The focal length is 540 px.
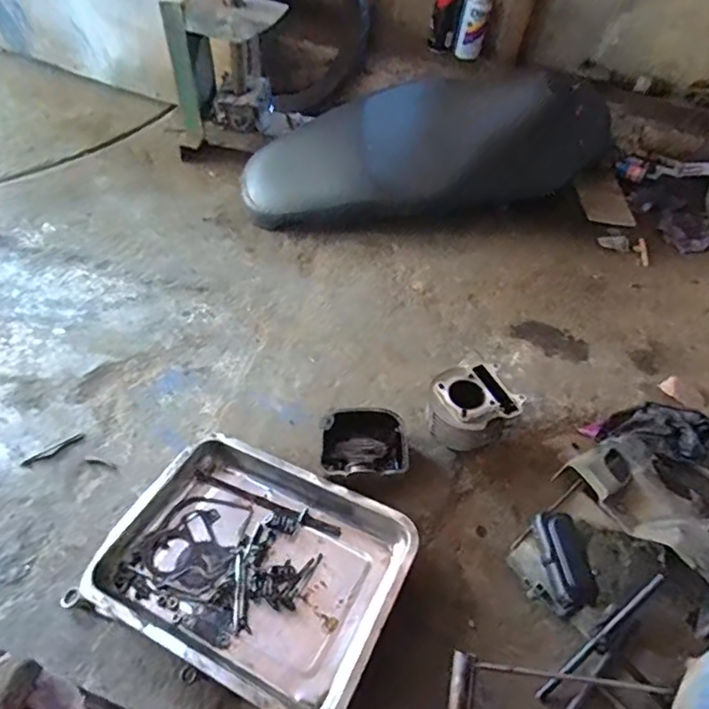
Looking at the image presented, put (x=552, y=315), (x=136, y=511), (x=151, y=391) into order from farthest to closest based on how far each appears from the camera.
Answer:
(x=552, y=315) > (x=151, y=391) > (x=136, y=511)

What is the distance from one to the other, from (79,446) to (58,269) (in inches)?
16.75

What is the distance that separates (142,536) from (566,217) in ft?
3.363

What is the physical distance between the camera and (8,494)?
0.780 meters

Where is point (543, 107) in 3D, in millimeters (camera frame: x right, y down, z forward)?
(434, -567, 1250)

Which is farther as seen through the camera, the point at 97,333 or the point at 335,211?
the point at 335,211

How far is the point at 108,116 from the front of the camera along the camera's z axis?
1.421m

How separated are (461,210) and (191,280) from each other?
61.8 cm

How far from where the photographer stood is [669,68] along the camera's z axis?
1281mm

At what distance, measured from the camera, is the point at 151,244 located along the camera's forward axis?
3.709ft

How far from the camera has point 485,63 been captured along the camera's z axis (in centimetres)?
131.9

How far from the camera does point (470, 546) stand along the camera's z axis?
2.392 ft

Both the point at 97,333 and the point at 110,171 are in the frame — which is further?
the point at 110,171

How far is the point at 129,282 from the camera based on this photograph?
41.66 inches

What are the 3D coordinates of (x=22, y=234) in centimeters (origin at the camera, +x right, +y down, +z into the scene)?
(-68.5, -24.8, 112.6)

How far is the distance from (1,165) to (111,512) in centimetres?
94.6

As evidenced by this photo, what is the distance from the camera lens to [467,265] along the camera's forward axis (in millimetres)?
1097

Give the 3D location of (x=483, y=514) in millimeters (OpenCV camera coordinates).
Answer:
(181, 224, 763)

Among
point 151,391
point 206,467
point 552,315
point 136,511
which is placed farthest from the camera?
point 552,315

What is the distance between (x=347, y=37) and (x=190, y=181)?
539 mm

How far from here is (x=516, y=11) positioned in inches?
49.62

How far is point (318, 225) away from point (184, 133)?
458 millimetres

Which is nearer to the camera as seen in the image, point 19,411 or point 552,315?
point 19,411
